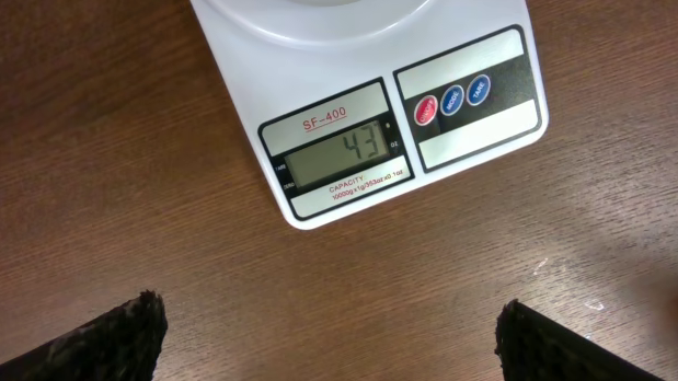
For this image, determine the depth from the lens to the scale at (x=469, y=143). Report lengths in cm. Approximately 19.0 cm.
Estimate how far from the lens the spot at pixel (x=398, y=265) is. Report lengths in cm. It's 21.6 cm away.
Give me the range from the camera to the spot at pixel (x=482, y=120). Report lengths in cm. 18.8 cm, roughly.
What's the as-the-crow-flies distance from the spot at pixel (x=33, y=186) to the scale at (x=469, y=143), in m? Close to 0.248 m.
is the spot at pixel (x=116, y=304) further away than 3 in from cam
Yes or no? Yes
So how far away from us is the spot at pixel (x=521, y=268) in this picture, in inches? It's about 8.6 in away.
